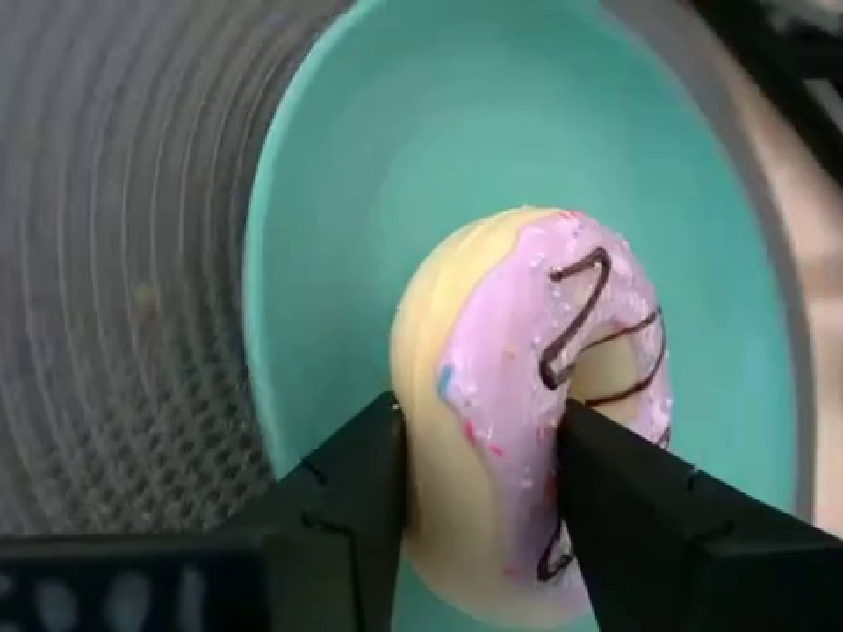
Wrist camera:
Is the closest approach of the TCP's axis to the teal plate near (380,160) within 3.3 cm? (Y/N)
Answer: N
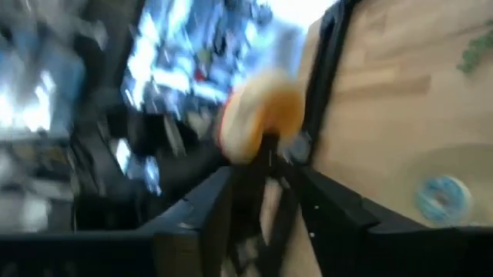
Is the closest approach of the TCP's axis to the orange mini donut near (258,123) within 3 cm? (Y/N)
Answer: Y
